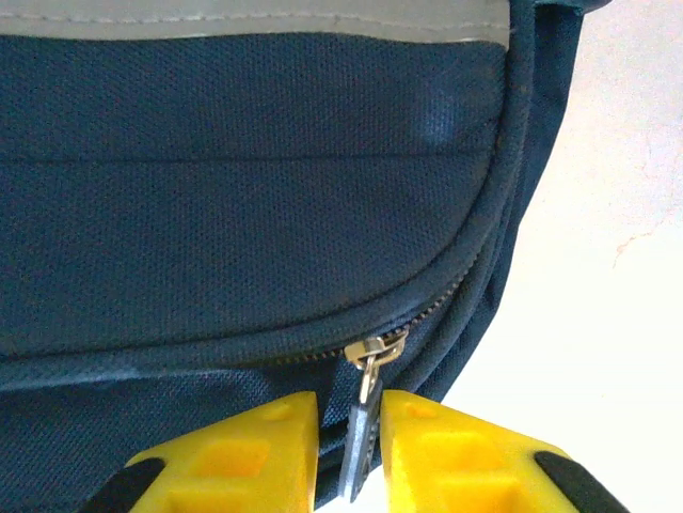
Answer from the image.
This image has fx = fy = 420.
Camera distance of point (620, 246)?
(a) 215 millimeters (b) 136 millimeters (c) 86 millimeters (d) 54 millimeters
a
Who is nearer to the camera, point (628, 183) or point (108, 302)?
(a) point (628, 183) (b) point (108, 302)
b
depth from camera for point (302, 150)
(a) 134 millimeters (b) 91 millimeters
b
